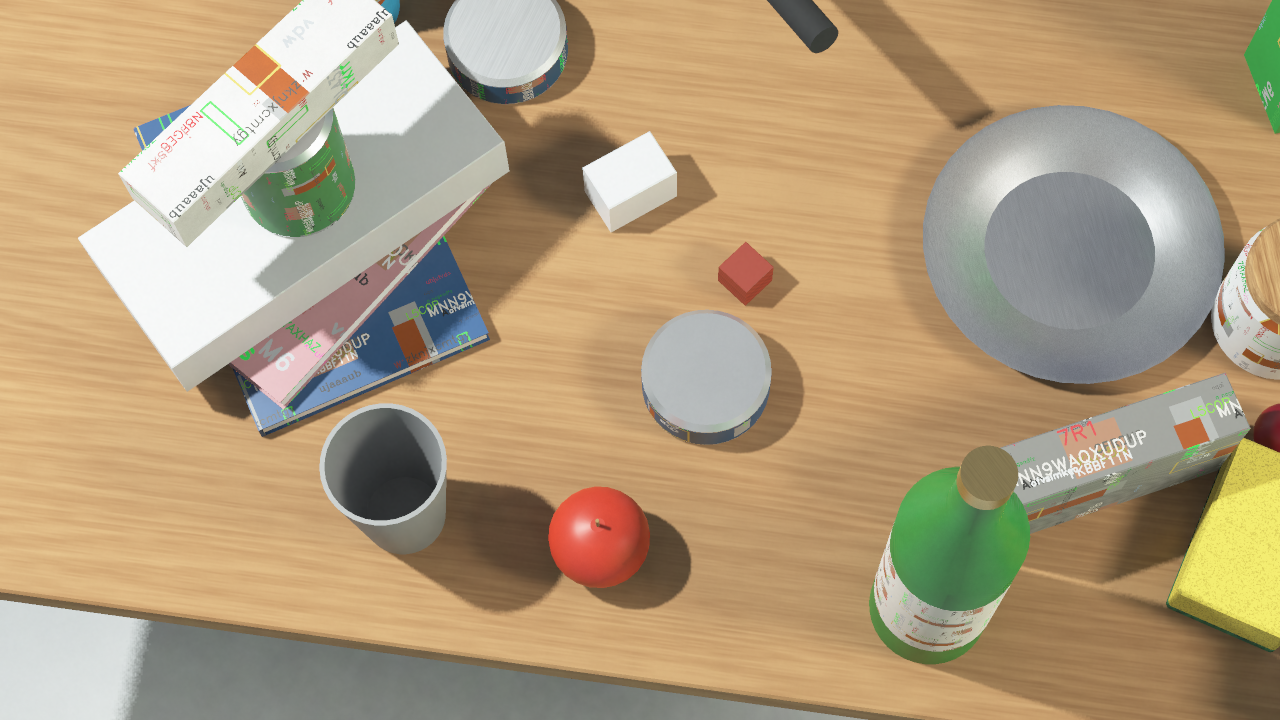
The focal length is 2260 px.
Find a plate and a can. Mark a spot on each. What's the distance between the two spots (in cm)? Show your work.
Plate: pixel (1073, 244), depth ≈ 153.1 cm
Can: pixel (706, 377), depth ≈ 147.1 cm
Offset in the image plane ≈ 26.6 cm
Depth offset = 153.1 − 147.1 = 6.0 cm
Straight-line distance = √(offset in the image plane² + depth offset²) = √(26.6² + 6.0²) = 27.3 cm
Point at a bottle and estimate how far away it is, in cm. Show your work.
Location: (950, 558)
Edge pixels: (891, 531), (1014, 575)
Size in pixels = √((1014 − 891)² + (575 − 531)²) = 131 px
True size ≈ 7.3 cm
Distance from the camera = focal length × true size / size in pixels = 2260 × 7.3 / 131 = 125.9 cm
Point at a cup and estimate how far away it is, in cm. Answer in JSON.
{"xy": [388, 475], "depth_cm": 147.6}
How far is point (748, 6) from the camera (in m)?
1.599
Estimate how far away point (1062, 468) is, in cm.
138.7
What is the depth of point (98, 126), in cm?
157.5
